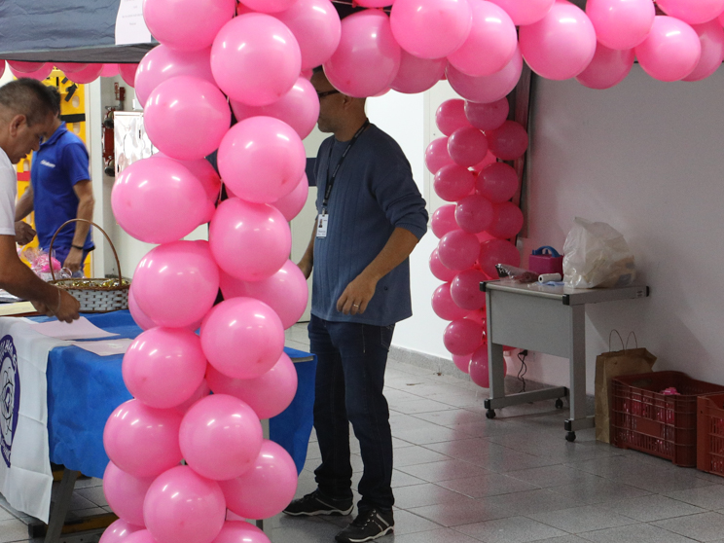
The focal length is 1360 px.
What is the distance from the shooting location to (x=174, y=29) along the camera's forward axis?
3588 millimetres

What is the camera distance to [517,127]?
24.3 ft

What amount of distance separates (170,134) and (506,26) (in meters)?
1.06

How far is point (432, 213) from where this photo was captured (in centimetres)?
826

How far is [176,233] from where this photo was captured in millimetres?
3634

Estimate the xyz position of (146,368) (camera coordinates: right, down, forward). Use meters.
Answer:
(-0.57, 0.26, 3.65)

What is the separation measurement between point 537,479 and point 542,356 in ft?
5.65

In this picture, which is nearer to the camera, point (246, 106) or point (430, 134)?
point (246, 106)

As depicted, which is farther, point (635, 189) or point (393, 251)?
point (635, 189)

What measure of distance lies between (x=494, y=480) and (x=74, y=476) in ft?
6.29

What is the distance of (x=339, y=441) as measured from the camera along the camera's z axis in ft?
17.4

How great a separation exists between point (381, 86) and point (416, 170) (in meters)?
4.68

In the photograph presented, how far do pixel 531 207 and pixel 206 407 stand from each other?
4.24 meters

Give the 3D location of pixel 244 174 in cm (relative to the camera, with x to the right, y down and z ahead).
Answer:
(-30, -25, 354)

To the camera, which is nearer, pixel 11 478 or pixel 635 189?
pixel 11 478

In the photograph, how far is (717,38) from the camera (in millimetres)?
4477

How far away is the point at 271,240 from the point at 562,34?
1168mm

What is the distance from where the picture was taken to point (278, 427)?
15.5 ft

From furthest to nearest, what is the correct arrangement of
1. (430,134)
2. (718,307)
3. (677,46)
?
(430,134) > (718,307) > (677,46)

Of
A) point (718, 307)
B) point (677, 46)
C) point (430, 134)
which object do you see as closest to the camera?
point (677, 46)

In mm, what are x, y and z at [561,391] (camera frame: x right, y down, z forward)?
(1063, 638, 7213)

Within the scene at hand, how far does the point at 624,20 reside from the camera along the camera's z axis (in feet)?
13.9

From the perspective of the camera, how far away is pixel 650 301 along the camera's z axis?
680cm
